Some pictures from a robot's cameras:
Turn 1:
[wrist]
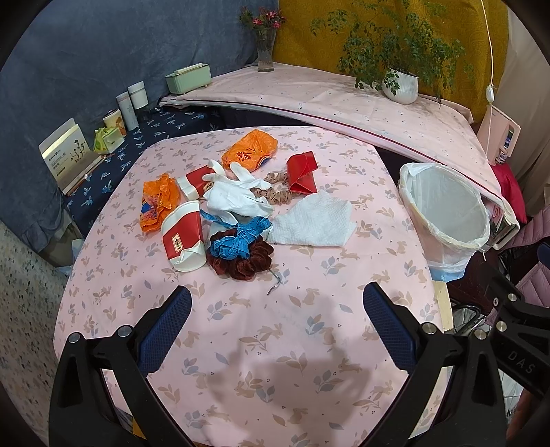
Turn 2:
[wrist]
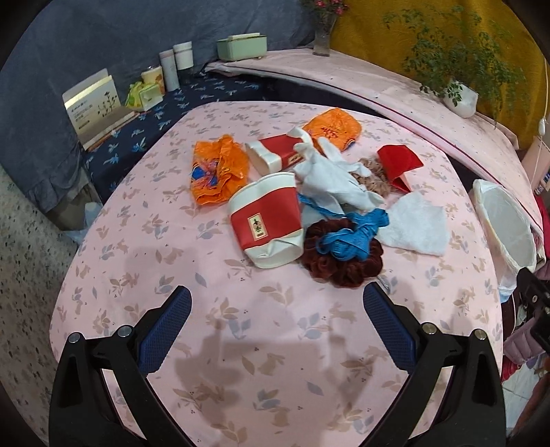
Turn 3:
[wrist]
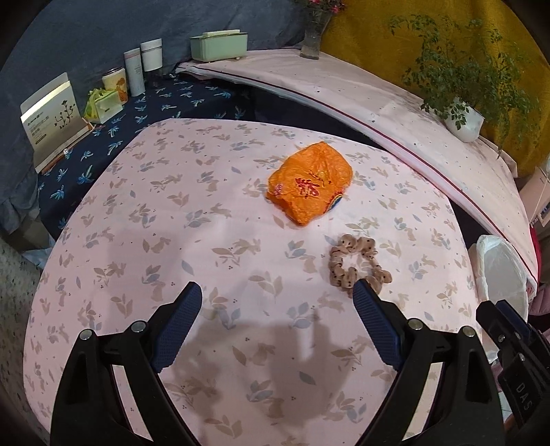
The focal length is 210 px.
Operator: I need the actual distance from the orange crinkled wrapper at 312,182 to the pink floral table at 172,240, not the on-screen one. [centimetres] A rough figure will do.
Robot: I get 18 centimeters.
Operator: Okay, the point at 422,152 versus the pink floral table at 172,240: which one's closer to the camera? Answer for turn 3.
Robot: Closer: the pink floral table at 172,240
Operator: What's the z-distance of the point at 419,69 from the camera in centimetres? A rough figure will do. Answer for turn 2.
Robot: Around 51 centimeters.
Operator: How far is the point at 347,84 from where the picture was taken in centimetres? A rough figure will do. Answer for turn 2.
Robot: The point at 347,84 sits about 48 centimeters away.
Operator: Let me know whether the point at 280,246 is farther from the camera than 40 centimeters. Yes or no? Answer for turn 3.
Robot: no
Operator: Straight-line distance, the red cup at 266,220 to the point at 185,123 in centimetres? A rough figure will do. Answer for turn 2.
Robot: Straight line: 40 centimeters.
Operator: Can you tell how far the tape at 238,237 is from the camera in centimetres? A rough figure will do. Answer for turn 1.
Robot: That's 26 centimeters.
